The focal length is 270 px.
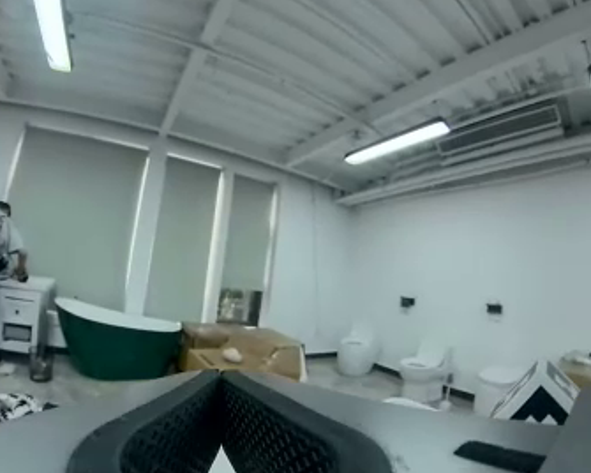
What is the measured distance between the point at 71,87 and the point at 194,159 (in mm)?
1645

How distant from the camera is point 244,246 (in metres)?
3.384

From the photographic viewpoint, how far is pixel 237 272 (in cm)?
329.0

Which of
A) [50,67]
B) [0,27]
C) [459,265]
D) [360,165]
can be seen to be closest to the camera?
[0,27]

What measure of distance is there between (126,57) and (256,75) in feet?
3.722

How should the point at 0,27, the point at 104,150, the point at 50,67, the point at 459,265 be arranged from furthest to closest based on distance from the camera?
the point at 459,265 > the point at 104,150 > the point at 50,67 > the point at 0,27

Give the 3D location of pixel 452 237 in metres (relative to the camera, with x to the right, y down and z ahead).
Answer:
(1.910, 0.007, 3.228)

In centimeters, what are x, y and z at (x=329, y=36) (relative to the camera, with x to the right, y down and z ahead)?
(31.4, -139.6, 169.2)

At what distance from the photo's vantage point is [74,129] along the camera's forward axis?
7.104 feet

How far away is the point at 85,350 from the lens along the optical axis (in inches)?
63.75

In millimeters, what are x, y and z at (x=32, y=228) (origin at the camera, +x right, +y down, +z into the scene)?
(-2632, -95, 1857)

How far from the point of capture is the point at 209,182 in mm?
3173

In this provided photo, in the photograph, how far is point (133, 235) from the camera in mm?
2528

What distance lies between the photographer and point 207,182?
316.0 cm

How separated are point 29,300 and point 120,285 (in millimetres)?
1015

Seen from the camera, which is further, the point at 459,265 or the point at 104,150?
the point at 459,265

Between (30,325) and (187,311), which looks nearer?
(30,325)

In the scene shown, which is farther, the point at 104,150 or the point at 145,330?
the point at 104,150

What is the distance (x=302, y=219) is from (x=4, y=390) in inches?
149.43

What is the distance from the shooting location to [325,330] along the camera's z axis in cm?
396.1

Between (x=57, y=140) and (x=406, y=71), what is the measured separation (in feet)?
11.446

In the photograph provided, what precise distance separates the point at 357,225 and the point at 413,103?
243.8 centimetres

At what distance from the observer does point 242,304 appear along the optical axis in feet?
10.911
